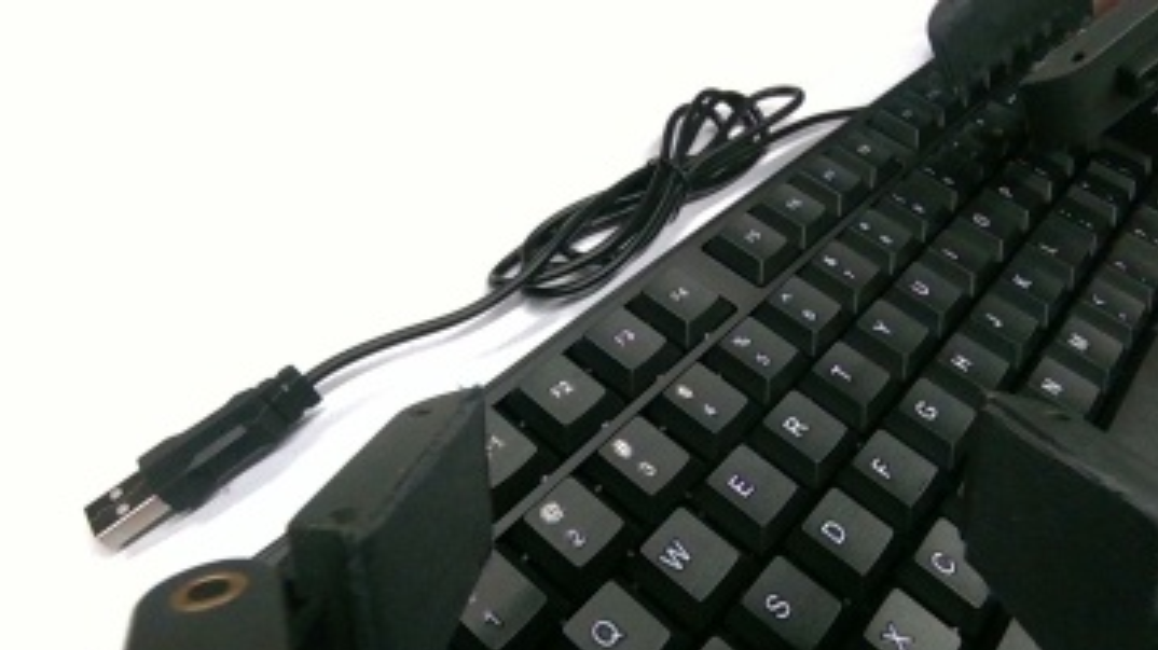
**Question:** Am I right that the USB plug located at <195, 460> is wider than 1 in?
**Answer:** No

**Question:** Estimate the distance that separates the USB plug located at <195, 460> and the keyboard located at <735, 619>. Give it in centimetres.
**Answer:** ~10.9 cm

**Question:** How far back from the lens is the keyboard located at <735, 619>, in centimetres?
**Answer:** ~12.1 cm

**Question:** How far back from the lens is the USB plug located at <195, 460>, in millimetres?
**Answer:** ~138 mm

